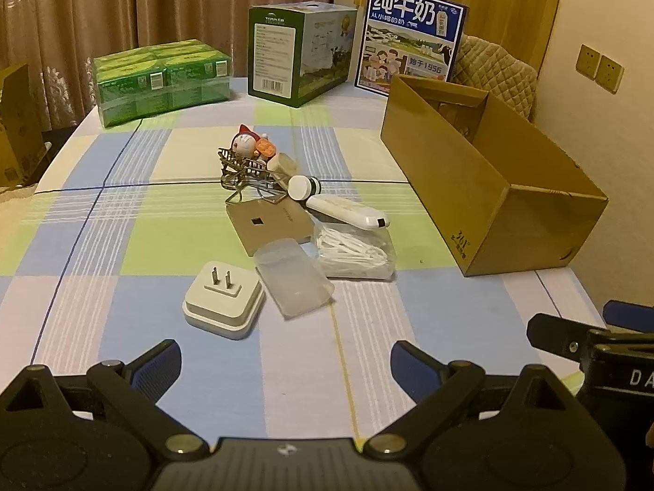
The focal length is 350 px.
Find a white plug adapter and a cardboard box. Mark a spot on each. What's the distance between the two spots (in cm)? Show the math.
White plug adapter: at (224, 300), depth ≈ 29.4 cm
Cardboard box: at (506, 199), depth ≈ 28.8 cm
Gap in the image plane ≈ 28.4 cm
Depth gap = 29.4 − 28.8 = 0.6 cm
Straight-line distance = √(gap in the image plane² + depth gap²) = √(28.4² + 0.6²) = 28.4 cm
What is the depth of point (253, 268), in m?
0.36
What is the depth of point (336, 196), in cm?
42.1
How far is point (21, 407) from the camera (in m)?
0.06
